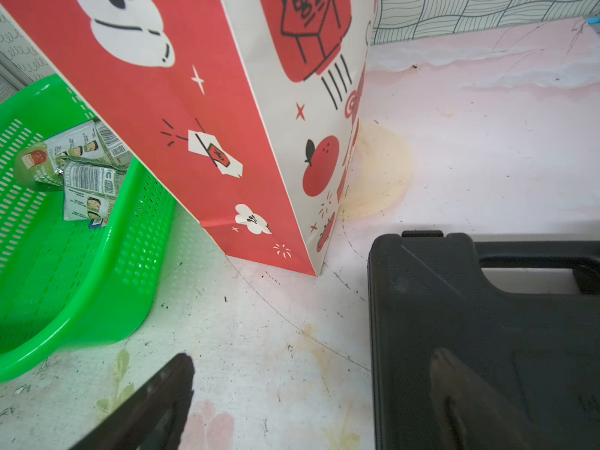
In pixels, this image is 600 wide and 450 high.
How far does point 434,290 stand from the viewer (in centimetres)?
15.8

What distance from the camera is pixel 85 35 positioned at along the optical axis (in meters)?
0.114

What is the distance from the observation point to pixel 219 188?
0.182 metres

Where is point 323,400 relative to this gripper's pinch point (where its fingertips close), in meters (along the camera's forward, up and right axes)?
(0.101, -0.078, 0.015)

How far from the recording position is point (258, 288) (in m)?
0.253

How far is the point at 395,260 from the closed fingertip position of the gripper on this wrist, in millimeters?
103

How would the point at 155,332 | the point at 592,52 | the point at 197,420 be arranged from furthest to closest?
the point at 592,52 > the point at 155,332 > the point at 197,420

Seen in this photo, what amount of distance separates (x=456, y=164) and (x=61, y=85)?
544 mm

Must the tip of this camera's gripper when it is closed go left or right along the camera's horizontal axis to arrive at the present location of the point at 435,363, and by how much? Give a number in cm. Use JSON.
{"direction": "right", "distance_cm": 4.6}

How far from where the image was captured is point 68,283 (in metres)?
0.295

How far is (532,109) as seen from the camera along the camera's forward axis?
0.294 m

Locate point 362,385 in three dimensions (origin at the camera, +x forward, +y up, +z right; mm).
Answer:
(196, -116, 49)

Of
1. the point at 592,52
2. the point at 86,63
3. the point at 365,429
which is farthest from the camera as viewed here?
the point at 592,52

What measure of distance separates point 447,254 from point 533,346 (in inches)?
2.42

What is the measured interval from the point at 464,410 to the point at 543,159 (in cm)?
30.3

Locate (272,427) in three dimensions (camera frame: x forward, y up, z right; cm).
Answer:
(19.5, -14.4, -2.1)

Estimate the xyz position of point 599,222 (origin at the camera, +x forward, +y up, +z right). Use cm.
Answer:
(21.7, 0.2, 27.0)

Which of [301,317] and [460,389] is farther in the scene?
[301,317]

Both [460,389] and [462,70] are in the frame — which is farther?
[462,70]

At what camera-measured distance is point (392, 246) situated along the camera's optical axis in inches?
7.04

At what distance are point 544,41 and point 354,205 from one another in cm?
38.0

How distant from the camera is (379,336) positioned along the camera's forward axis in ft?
0.513

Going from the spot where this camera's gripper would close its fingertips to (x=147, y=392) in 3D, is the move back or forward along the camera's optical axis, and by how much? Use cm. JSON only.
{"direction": "back", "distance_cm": 2.0}

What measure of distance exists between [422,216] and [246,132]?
0.203 m

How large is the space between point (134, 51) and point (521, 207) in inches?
12.69

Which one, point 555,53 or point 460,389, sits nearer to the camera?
point 460,389

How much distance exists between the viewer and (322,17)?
10.7 cm
